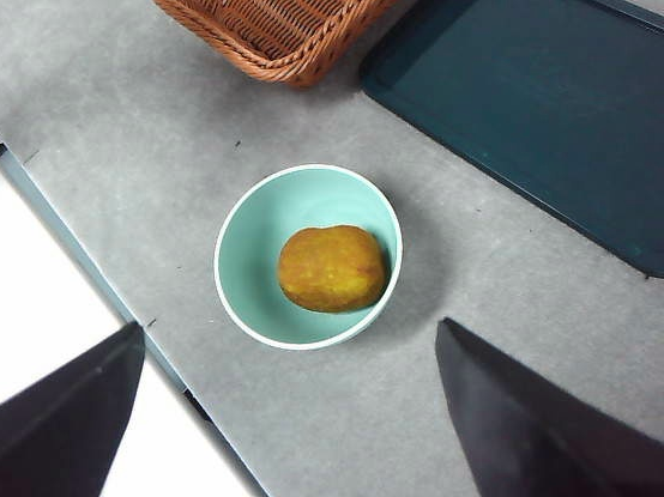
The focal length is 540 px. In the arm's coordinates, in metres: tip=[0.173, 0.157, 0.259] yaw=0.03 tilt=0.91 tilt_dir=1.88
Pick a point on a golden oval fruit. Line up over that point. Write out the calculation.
Golden oval fruit: at (331, 267)
Where the gripper would land: (417, 438)
Gap right in the picture ≈ -0.037 m
Gap up in the picture ≈ 0.094 m
Picture right, in the arm's axes = (cos(yaw), sin(yaw)) = (cos(0.03), sin(0.03)) = (1.000, 0.030)
Picture up, in the arm's axes = (-sin(yaw), cos(yaw)) = (-0.030, 1.000)
Move = gap right * picture right + gap up * picture up = -0.037 * (1.000, 0.030) + 0.094 * (-0.030, 1.000) = (-0.040, 0.093) m
Goal = tip + move = (0.173, 0.157) + (-0.040, 0.093) = (0.133, 0.250) m
Distance to move = sqrt((-0.040)^2 + 0.093^2) = 0.101 m
Lined up before the move (within 0.02 m)? 0.101 >= 0.02, so no
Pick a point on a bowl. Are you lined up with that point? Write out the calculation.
Bowl: at (254, 247)
Where the gripper would land: (417, 438)
Gap right in the picture ≈ -0.095 m
Gap up in the picture ≈ 0.121 m
Picture right, in the arm's axes = (cos(yaw), sin(yaw)) = (cos(0.03), sin(0.03)) = (1.000, 0.030)
Picture up, in the arm's axes = (-sin(yaw), cos(yaw)) = (-0.030, 1.000)
Move = gap right * picture right + gap up * picture up = -0.095 * (1.000, 0.030) + 0.121 * (-0.030, 1.000) = (-0.099, 0.118) m
Goal = tip + move = (0.173, 0.157) + (-0.099, 0.118) = (0.074, 0.275) m
Distance to move = sqrt((-0.099)^2 + 0.118^2) = 0.154 m
Lined up (within 0.02 m)? 0.154 >= 0.02, so no
